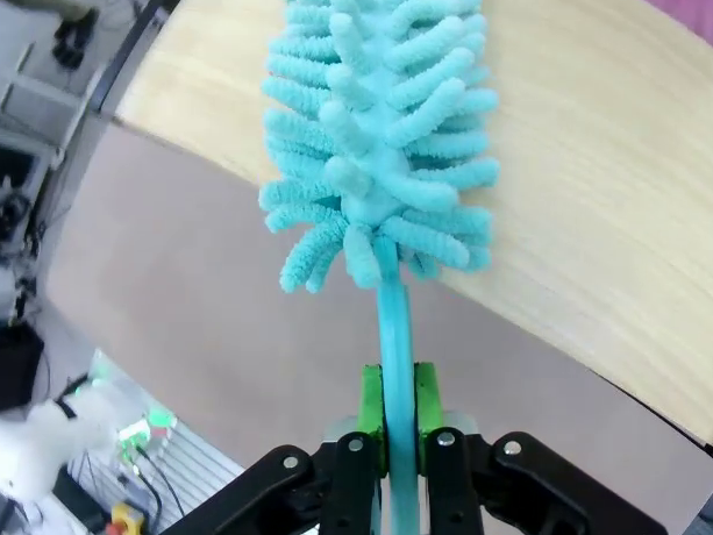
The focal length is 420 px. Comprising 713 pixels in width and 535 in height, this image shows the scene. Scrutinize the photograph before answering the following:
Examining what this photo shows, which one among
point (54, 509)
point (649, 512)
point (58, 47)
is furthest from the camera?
point (58, 47)

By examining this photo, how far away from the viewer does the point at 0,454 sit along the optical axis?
1.249 ft

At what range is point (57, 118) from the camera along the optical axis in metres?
1.727

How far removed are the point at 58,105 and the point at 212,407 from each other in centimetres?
209.8

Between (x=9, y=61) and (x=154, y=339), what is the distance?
2.802m

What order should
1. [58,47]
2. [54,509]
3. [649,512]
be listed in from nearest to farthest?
[649,512]
[54,509]
[58,47]

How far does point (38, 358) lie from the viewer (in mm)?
1689

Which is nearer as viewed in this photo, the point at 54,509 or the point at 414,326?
the point at 414,326

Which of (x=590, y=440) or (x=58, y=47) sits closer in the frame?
(x=590, y=440)

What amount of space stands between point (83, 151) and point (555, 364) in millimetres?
2005

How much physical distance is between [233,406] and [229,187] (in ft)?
0.994

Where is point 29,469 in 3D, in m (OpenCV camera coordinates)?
(-0.447, 0.275, 0.406)

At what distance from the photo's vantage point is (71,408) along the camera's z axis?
57.2cm

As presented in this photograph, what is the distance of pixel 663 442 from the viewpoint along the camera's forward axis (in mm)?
430

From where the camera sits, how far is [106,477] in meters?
0.742

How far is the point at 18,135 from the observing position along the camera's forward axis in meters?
1.370

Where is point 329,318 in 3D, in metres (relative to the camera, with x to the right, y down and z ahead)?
(-0.033, 0.063, 0.524)

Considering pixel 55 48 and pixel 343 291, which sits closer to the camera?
pixel 343 291

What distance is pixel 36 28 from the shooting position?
184.2 cm

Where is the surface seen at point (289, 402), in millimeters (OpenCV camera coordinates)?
(-88, 179, 534)

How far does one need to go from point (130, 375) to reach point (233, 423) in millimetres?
193

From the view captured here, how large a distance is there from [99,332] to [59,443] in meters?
0.200

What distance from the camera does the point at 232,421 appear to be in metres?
0.550
